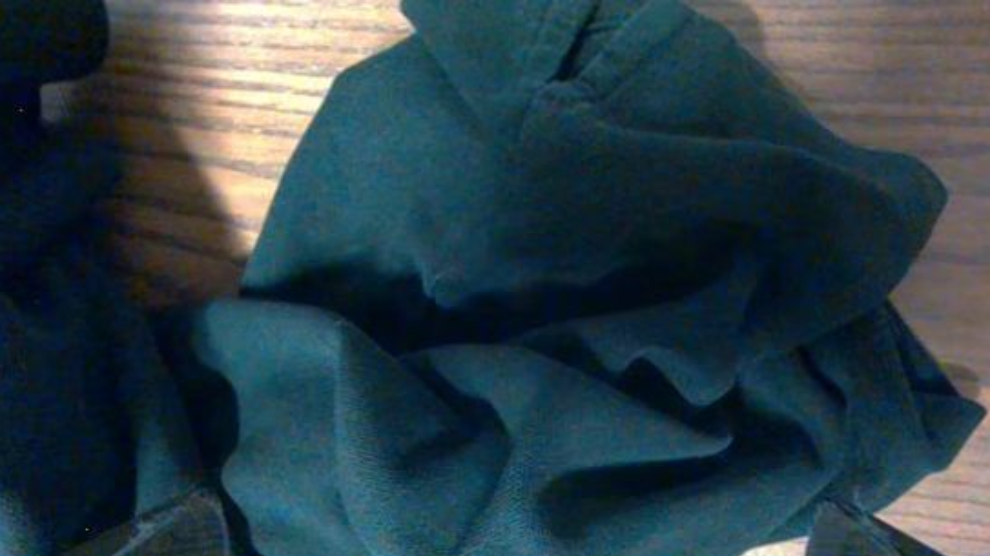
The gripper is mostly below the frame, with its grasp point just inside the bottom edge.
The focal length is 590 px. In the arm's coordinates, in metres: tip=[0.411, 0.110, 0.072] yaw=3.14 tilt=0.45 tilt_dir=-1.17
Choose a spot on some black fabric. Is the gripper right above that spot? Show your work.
Black fabric: at (549, 374)
Where the gripper would land: (547, 482)
Gap right in the image ≈ -0.001 m
Gap up in the image ≈ 0.023 m
Image right, in the arm's axes = (cos(yaw), sin(yaw)) = (cos(3.14), sin(3.14)) = (-1.000, 0.002)
Image up, in the arm's axes = (-sin(yaw), cos(yaw)) = (-0.002, -1.000)
Move = gap right × image right + gap up × image up = -0.001 × (-1.000, 0.002) + 0.023 × (-0.002, -1.000) = (0.001, -0.023) m
Target = tip + move = (0.411, 0.110) + (0.001, -0.023) = (0.412, 0.087) m
Length of the move = √(0.001² + (-0.023)²) = 0.023 m
Lined up (within 0.02 m)? 0.023 ≥ 0.02, so no
